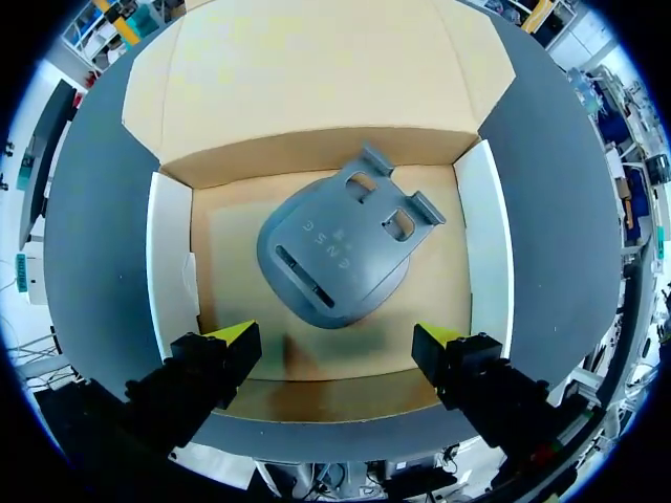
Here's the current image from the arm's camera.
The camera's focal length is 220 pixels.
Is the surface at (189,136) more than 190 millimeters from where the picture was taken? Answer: no
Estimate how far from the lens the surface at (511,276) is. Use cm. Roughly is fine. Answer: The depth is 9 centimeters.
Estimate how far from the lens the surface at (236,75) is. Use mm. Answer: It's about 80 millimeters away.
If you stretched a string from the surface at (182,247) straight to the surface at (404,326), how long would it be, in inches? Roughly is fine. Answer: About 6 inches apart.
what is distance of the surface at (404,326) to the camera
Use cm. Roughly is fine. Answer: That's 12 centimeters.
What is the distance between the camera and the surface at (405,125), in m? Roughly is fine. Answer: It's roughly 0.09 meters from the lens.
